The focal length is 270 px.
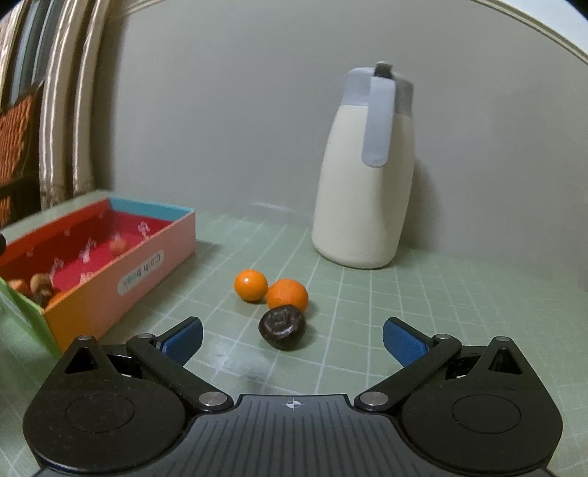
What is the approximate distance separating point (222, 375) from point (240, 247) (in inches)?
9.01

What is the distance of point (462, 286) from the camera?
350mm

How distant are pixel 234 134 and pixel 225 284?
0.341m

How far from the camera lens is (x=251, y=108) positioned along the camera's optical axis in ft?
1.556

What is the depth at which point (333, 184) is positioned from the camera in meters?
0.342

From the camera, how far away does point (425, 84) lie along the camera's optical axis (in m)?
0.372

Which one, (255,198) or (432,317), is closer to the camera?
(432,317)

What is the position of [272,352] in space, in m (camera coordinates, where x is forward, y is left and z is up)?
(0.217, 0.017, -0.082)

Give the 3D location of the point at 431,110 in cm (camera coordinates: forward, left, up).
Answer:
(38.7, -24.2, 24.9)

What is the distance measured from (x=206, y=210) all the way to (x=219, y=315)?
0.329m

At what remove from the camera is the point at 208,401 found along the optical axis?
0.056 m

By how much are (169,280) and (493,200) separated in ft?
1.777

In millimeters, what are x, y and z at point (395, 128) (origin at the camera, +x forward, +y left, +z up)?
(289, -123, 149)

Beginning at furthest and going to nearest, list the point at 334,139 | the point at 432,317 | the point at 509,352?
the point at 334,139 > the point at 432,317 > the point at 509,352

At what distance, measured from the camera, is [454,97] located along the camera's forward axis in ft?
1.196

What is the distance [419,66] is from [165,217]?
48.2 centimetres

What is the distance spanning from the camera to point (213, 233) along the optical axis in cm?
42.6

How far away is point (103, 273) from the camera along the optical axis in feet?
0.609

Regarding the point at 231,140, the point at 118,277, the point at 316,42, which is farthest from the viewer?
the point at 231,140

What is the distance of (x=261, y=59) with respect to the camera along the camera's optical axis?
43.1 centimetres

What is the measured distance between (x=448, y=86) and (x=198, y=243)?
49.8cm

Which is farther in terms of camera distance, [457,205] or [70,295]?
[457,205]

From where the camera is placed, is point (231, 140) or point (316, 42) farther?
point (231, 140)
